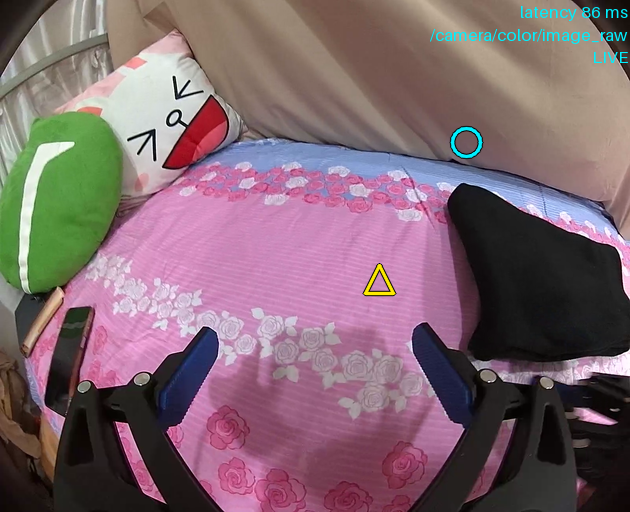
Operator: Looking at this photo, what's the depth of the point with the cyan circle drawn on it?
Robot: ~33.9 cm
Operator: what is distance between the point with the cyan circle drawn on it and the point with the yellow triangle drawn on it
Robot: ~32.6 cm
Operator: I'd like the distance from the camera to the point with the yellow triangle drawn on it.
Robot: ~24.3 cm
